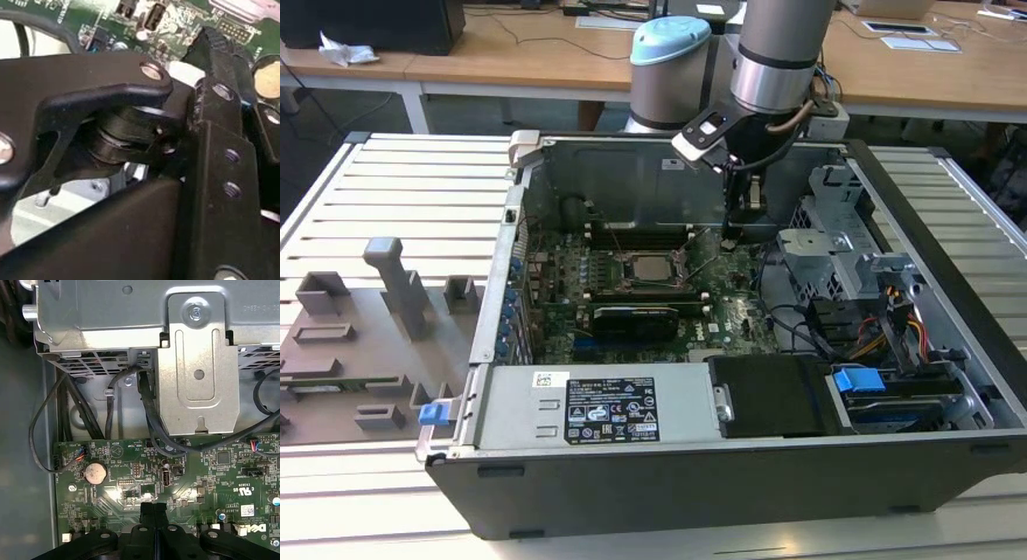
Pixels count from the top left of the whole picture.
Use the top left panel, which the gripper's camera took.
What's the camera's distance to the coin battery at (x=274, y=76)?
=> 217 millimetres.
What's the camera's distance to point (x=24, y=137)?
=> 78 millimetres.
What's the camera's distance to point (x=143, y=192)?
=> 83 millimetres.
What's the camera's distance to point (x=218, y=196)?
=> 81 millimetres.
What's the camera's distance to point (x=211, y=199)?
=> 79 millimetres.
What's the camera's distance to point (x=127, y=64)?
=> 113 millimetres.
